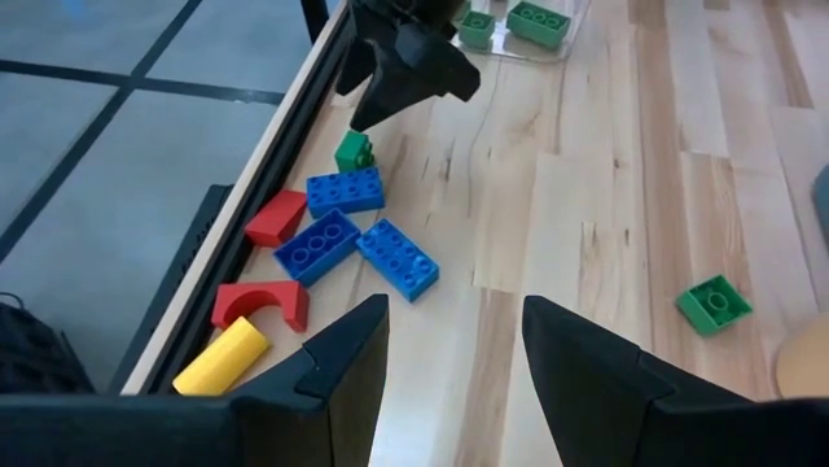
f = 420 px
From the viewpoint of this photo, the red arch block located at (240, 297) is 12.0 in away.
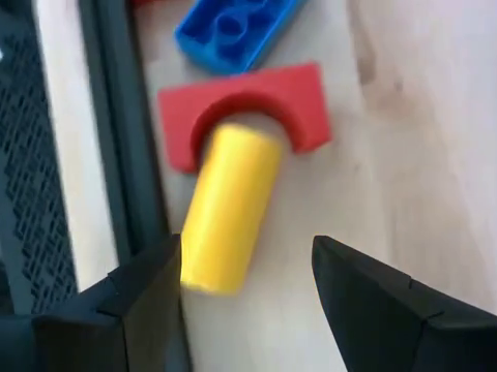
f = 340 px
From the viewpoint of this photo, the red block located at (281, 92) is 4.8 in away.
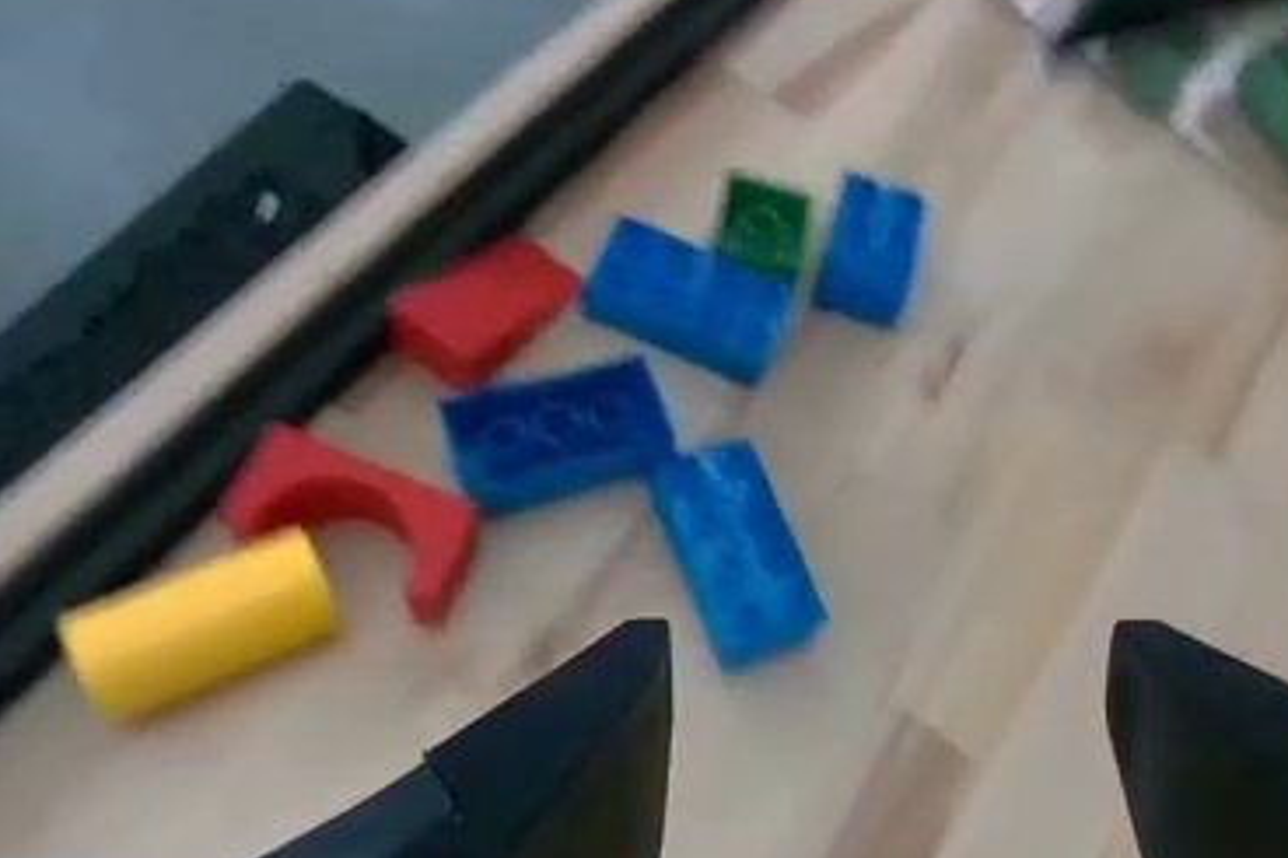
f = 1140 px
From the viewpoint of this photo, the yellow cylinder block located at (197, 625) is 11.2 in away.
